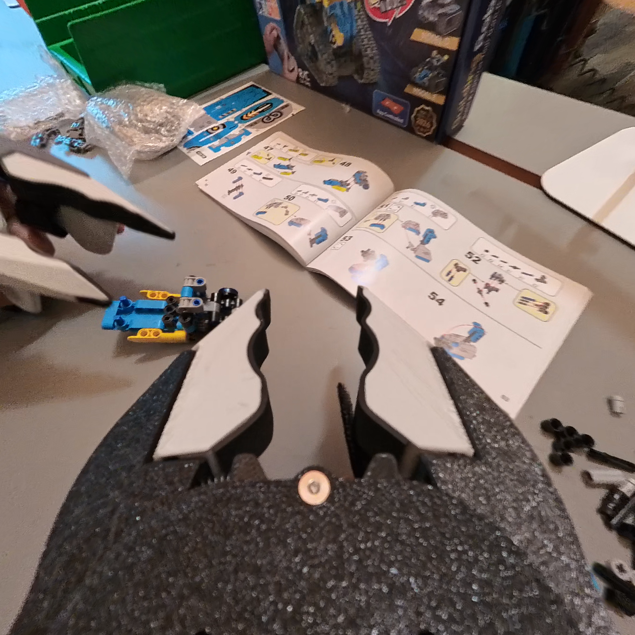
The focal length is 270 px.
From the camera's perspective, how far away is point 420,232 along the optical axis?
22.9 centimetres

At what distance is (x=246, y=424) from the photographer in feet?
0.22

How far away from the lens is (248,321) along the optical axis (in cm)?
10.6

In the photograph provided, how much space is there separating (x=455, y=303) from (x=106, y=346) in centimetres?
27.9

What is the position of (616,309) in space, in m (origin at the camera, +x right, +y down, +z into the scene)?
(0.220, -0.006, 0.196)

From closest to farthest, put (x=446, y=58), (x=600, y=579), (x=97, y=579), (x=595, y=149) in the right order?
(x=97, y=579), (x=600, y=579), (x=446, y=58), (x=595, y=149)

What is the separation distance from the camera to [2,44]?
0.60 metres

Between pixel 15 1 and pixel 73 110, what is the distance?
2.837ft

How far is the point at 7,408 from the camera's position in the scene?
0.20 metres

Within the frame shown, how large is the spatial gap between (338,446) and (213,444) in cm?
12.3

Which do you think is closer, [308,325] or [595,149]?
[308,325]

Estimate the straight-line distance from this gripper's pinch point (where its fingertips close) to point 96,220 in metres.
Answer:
0.17

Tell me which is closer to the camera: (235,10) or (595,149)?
(595,149)

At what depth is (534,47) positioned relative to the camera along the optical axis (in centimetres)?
135.2

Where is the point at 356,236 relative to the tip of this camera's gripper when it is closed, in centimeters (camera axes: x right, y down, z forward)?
(3.5, -5.6, 8.2)

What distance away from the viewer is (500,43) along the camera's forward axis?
1.37 metres

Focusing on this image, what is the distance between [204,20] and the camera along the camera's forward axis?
0.36m

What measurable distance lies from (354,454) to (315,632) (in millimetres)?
137

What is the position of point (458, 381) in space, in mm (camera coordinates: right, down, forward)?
(42, 19, 79)

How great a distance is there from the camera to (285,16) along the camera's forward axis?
0.34m

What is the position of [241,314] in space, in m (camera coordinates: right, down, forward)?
(-0.031, -0.001, 0.110)

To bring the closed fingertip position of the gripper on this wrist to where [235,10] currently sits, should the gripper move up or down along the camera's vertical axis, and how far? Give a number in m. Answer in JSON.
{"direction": "up", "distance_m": 0.418}

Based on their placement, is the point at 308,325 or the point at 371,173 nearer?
the point at 308,325

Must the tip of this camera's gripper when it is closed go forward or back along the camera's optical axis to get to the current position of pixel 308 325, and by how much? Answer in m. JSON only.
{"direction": "forward", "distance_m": 0.058}

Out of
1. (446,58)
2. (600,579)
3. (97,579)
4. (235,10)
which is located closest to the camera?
(97,579)

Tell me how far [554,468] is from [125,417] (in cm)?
21.3

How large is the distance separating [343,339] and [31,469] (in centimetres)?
22.4
